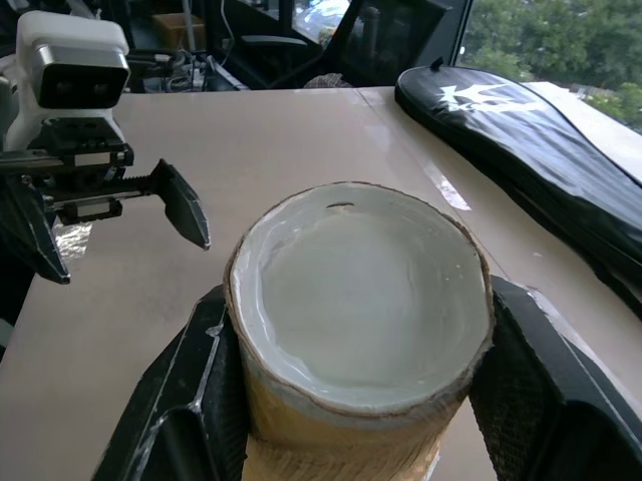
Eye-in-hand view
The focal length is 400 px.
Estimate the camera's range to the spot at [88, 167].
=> Roughly 222 mm.
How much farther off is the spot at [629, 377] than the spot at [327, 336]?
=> The spot at [629, 377] sits 206 mm further back.
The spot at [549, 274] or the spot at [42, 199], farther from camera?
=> The spot at [549, 274] sits farther back.
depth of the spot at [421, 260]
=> That's 76 mm.
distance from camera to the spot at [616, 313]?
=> The depth is 318 mm.
